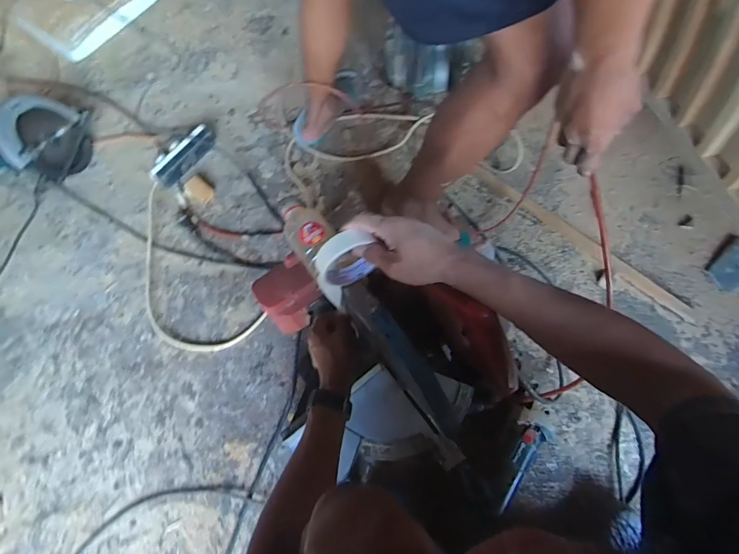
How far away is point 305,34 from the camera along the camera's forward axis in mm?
758

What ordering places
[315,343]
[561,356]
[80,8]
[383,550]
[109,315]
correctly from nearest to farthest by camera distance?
[383,550] < [561,356] < [315,343] < [109,315] < [80,8]

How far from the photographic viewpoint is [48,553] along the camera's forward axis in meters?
0.741

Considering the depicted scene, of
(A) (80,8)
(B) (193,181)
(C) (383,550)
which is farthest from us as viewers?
(A) (80,8)

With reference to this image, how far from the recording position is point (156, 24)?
1270 mm

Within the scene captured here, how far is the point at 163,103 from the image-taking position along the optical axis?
116.1 cm

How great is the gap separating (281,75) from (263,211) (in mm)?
444

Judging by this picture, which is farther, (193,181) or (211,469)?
(193,181)

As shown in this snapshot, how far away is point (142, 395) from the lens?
33.41 inches

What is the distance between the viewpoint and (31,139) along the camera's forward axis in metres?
0.973

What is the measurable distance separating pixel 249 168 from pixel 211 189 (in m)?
0.111

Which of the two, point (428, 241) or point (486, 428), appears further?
point (486, 428)

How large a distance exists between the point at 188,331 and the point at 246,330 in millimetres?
127

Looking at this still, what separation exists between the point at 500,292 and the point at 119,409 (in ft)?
2.664

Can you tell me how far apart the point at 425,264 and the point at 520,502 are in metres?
0.524

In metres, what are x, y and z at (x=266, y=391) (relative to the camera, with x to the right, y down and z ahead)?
(-0.212, 0.235, 0.841)

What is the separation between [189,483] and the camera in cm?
77.3

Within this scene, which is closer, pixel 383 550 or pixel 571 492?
pixel 383 550

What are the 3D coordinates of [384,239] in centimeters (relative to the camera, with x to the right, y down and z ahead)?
(1.7, -4.3, 46.6)

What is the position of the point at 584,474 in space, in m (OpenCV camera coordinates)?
(0.382, 0.350, 0.728)

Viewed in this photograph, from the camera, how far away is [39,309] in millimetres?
942

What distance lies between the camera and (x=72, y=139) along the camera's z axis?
1.056 metres

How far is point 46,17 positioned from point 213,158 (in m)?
0.723
